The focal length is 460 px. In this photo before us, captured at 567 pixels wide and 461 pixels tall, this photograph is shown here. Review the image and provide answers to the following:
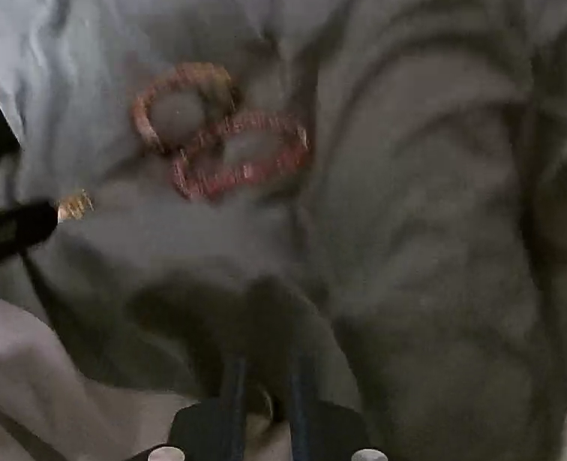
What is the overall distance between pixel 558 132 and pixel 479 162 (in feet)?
0.270

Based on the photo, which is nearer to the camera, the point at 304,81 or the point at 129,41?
the point at 304,81

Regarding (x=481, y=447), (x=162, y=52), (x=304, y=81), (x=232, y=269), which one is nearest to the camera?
(x=481, y=447)

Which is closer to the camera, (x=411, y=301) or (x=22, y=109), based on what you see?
(x=411, y=301)

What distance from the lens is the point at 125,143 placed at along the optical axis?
0.251m

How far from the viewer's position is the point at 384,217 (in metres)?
0.163

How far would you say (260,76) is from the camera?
28.2 cm

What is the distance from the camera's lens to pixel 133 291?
17.0cm

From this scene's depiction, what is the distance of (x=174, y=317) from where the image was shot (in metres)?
0.162

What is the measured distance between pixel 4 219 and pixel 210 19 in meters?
0.221

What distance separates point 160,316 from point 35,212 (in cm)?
6.0

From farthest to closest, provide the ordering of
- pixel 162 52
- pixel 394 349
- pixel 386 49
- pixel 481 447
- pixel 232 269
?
1. pixel 162 52
2. pixel 386 49
3. pixel 232 269
4. pixel 394 349
5. pixel 481 447

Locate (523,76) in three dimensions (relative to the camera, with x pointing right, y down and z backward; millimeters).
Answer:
(127, -83, -214)

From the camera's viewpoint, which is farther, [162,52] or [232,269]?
[162,52]

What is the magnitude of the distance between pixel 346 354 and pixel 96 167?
0.176 metres

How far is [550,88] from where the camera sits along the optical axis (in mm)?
243

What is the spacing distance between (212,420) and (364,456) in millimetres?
33

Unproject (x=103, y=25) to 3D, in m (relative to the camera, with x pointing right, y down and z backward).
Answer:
(-0.134, -0.157, -0.309)

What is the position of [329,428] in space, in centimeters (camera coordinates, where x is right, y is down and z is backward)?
(1.0, 4.0, -8.9)

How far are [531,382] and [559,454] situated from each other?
2.4 centimetres

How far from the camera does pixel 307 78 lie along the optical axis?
0.829 ft

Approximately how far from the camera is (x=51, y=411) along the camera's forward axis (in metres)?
0.151

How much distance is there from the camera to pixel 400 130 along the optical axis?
0.174 metres
